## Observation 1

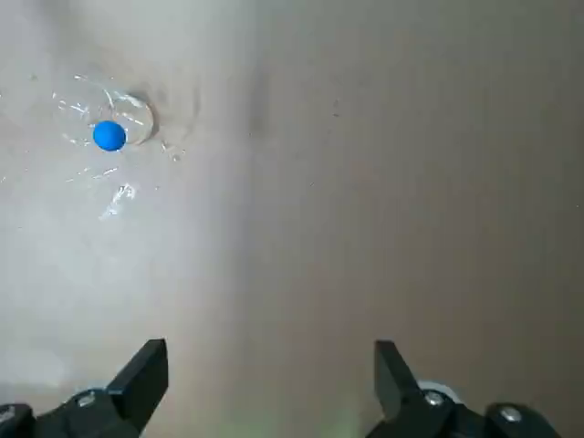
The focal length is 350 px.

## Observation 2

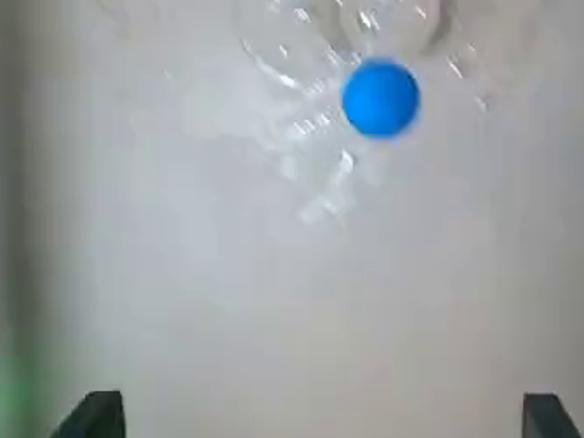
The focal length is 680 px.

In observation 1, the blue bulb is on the left.
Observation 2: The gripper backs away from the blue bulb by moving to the left.
